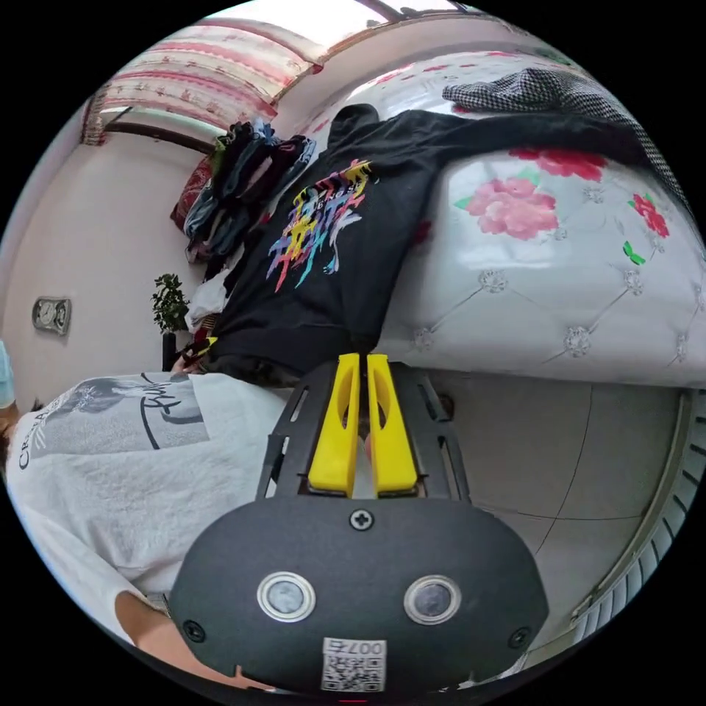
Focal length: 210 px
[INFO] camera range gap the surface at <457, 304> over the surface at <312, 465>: 13 centimeters
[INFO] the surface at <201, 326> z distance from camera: 92 centimeters
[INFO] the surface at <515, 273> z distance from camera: 16 centimeters
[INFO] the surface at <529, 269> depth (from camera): 15 centimeters
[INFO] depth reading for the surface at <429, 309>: 21 centimeters
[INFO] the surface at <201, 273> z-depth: 139 centimeters
